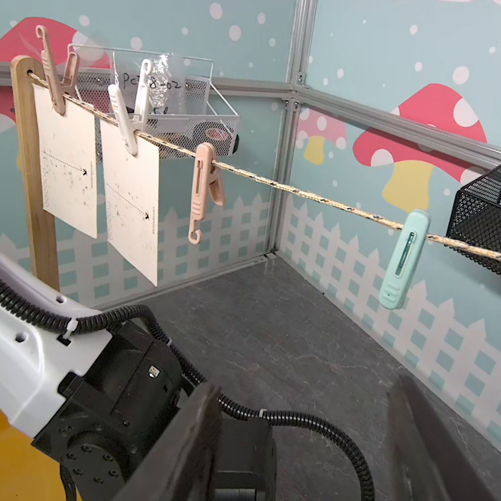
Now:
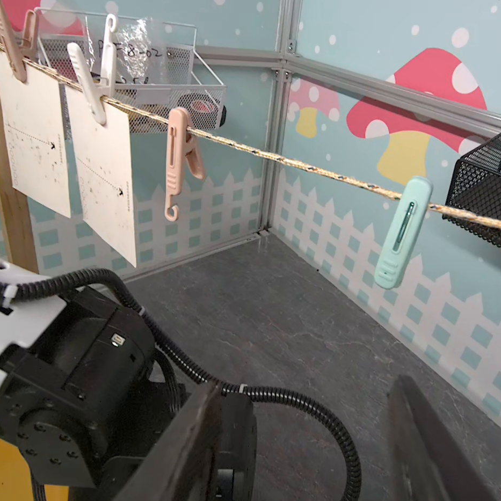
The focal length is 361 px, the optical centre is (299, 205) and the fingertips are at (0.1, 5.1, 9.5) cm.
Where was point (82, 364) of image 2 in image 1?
[126, 393]
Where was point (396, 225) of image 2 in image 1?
[397, 252]
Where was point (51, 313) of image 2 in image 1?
[101, 344]
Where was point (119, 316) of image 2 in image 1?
[154, 349]
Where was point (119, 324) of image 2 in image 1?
[155, 357]
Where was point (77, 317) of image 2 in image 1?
[120, 348]
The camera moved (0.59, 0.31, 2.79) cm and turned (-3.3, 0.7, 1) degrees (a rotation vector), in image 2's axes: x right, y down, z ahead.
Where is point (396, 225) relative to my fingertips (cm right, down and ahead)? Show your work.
Match in image 1: (397, 252)
Lens distortion: small
Corrected for the turn = (397, 252) rotated by (3.3, -0.7, -1) degrees = (392, 229)
Disparity in x = 392 - 396 = -4 px, too small to triangulate
Depth ≈ 19.0 cm
Right of the camera = (x - centre x) * depth / focal length = (396 - 299) * 19.0 / 361 = 5.1 cm
Down from the camera = (y - centre y) * depth / focal length = (225 - 205) * 19.0 / 361 = 1.1 cm
Offset = (right, down, depth) - fingertips = (5.1, 1.1, 19.0) - (0.1, 5.1, 9.5) = (5.0, -4.0, 9.5) cm
Would closing now pinch that exact spot? no
